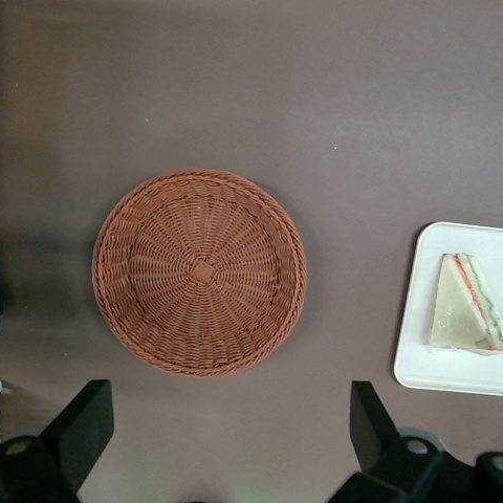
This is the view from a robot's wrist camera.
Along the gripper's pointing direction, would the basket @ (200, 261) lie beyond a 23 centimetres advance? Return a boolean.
true
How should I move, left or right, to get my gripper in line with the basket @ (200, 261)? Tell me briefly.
Confirmed: left.
